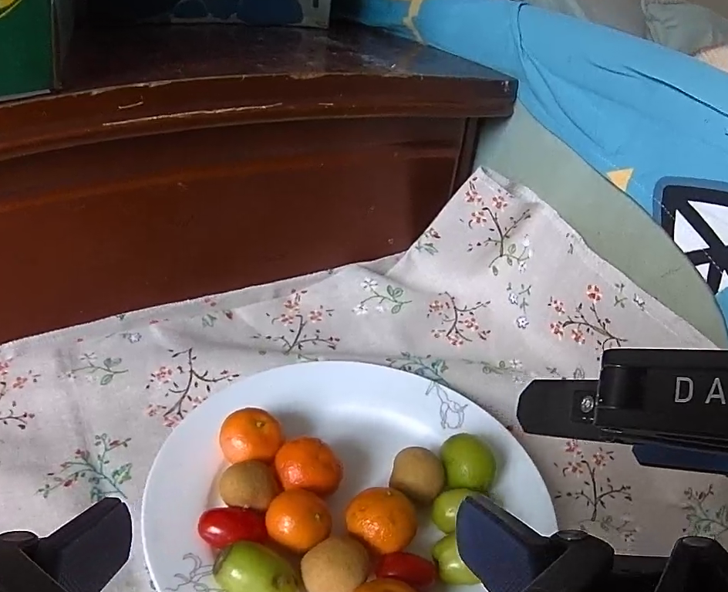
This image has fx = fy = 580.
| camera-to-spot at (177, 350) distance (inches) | 13.3 |
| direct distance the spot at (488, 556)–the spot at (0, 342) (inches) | 12.8 |
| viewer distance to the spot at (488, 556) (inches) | 4.7 |
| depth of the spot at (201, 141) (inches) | 12.5 |
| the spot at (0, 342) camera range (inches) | 12.3 |
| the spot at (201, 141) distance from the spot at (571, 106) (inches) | 9.4 |
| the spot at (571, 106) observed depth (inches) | 14.1 |
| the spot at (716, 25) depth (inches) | 33.9 |
